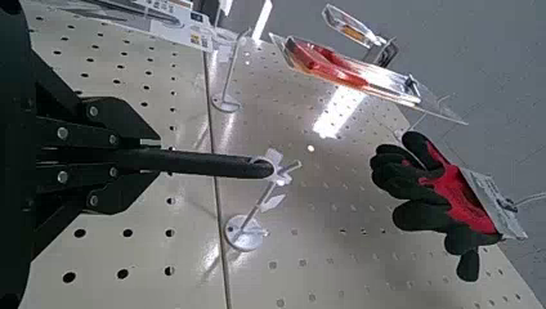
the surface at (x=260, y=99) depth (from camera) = 15.3in
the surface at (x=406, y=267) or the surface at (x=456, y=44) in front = the surface at (x=406, y=267)
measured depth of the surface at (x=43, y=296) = 6.2in
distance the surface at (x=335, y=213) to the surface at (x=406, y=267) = 3.6in
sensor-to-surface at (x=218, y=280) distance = 8.0in
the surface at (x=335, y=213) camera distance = 11.9in
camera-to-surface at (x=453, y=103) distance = 53.5in
